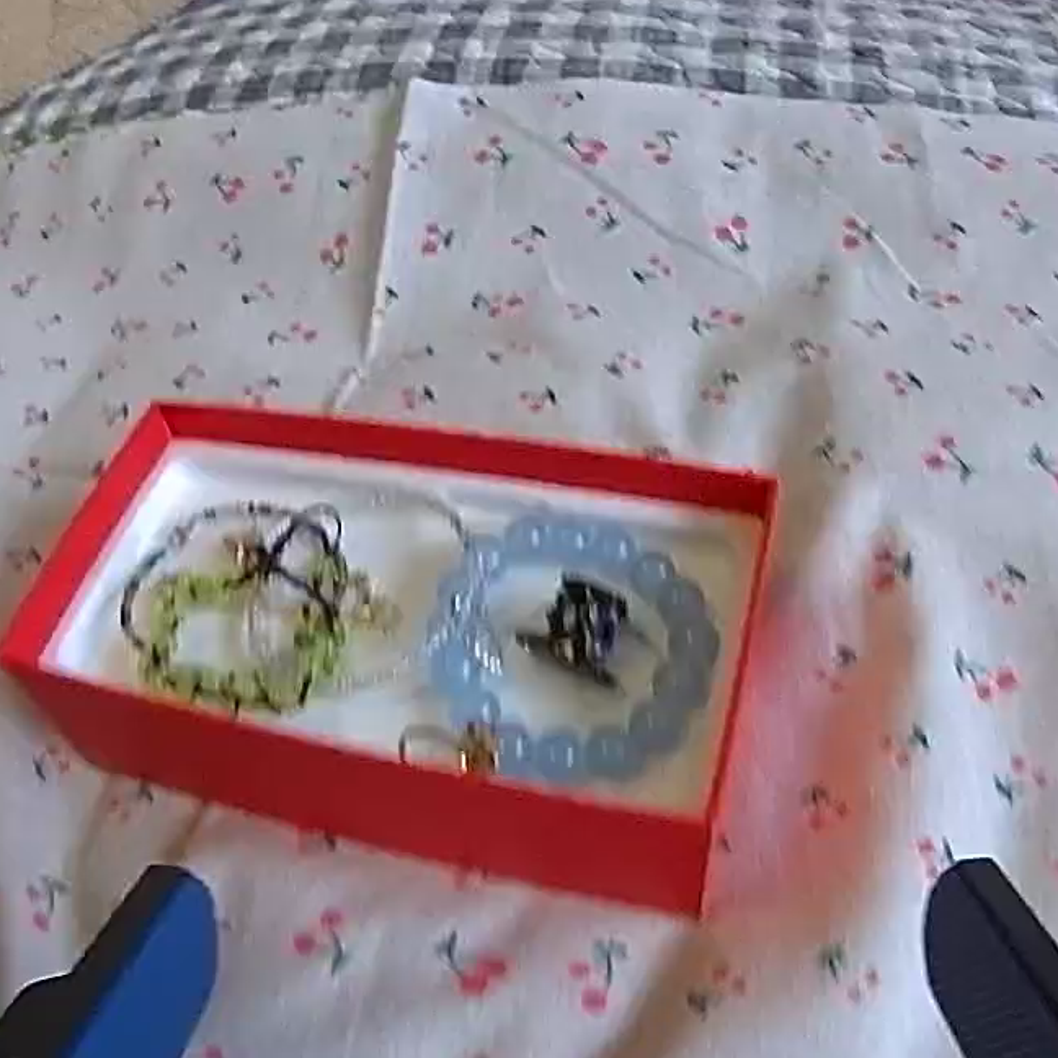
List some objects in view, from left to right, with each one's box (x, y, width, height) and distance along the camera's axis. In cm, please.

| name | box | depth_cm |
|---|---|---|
| blue bead bracelet | [423, 511, 297, 273] | 22.9 |
| black hair claw clip | [516, 575, 131, 116] | 22.4 |

